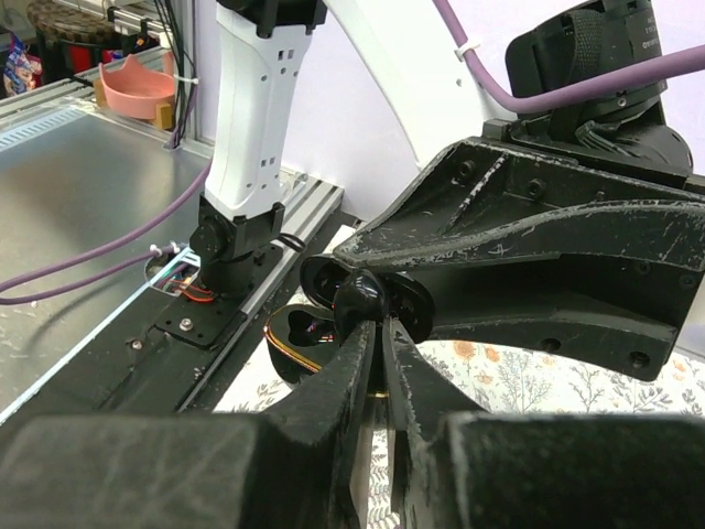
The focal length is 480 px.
[request] How far away does the spot at pixel (563, 41) sit from the point where this was shot? (in inches) A rough figure will do. Just the number.
[reply] 9
[request] Of the spot at pixel (541, 63) and the spot at pixel (519, 385), is the latter farther from the camera? True or false?
[reply] true
[request] the spot at pixel (561, 144) or the spot at pixel (203, 84) nearer to camera
[reply] spot at pixel (561, 144)
[request] What is the depth value of the spot at pixel (513, 326)? (in inches) A rough figure will do. Just the number.
[reply] 7
[request] What is the depth value of the spot at pixel (427, 327)? (in inches) A rough figure will do. Just the number.
[reply] 6
